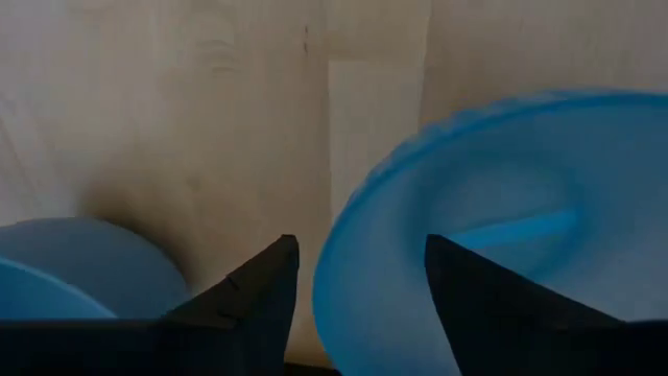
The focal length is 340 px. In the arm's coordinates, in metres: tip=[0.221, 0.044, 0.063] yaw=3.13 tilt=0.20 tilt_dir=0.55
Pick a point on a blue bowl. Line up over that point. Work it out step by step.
Blue bowl: at (522, 188)
Spot straight below the gripper: (378, 182)
Error right in the picture ≈ 0.068 m
Error up in the picture ≈ -0.005 m
Picture right, in the arm's axes = (cos(yaw), sin(yaw)) = (cos(3.13), sin(3.13)) = (-1.000, 0.012)
Picture up, in the arm's axes = (-sin(yaw), cos(yaw)) = (-0.012, -1.000)
Move = error right * picture right + error up * picture up = 0.068 * (-1.000, 0.012) + (-0.005) * (-0.012, -1.000) = (-0.068, 0.006) m
New position = tip + move = (0.221, 0.044) + (-0.068, 0.006) = (0.153, 0.050) m
Distance to move = sqrt((-0.068)^2 + 0.006^2) = 0.068 m
Already lined up (within 0.02 m)? 0.068 >= 0.02, so no
